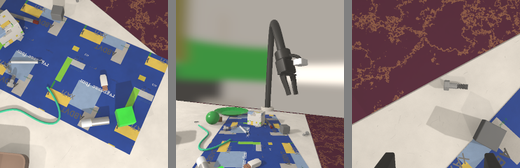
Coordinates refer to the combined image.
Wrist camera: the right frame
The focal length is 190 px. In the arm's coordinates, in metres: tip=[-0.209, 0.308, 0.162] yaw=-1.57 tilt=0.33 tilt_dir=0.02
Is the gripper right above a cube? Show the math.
Cube: at (489, 135)
Spot straight below the gripper: (445, 137)
Gap right in the picture ≈ 0.054 m
Gap up in the picture ≈ 0.007 m
Picture right, in the arm's axes = (cos(yaw), sin(yaw)) = (cos(-1.57), sin(-1.57)) = (0.001, -1.000)
Picture up, in the arm's axes = (-sin(yaw), cos(yaw)) = (1.000, 0.001)
Move = gap right × picture right + gap up × picture up = 0.054 × (0.001, -1.000) + 0.007 × (1.000, 0.001) = (0.007, -0.054) m
New position = tip + move = (-0.209, 0.308) + (0.007, -0.054) = (-0.202, 0.254) m
Distance to move = √(0.007² + (-0.054)²) = 0.054 m
Lined up (within 0.02 m)? 0.054 ≥ 0.02, so no
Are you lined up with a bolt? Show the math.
Bolt: at (454, 85)
Spot straight below the gripper: (445, 137)
Gap right in the picture ≈ 0.012 m
Gap up in the picture ≈ 0.069 m
Picture right, in the arm's axes = (cos(yaw), sin(yaw)) = (cos(-1.57), sin(-1.57)) = (0.001, -1.000)
Picture up, in the arm's axes = (-sin(yaw), cos(yaw)) = (1.000, 0.001)
Move = gap right × picture right + gap up × picture up = 0.012 × (0.001, -1.000) + 0.069 × (1.000, 0.001) = (0.069, -0.012) m
New position = tip + move = (-0.209, 0.308) + (0.069, -0.012) = (-0.140, 0.296) m
Distance to move = √(0.069² + (-0.012)²) = 0.070 m
Lined up (within 0.02 m)? 0.070 ≥ 0.02, so no
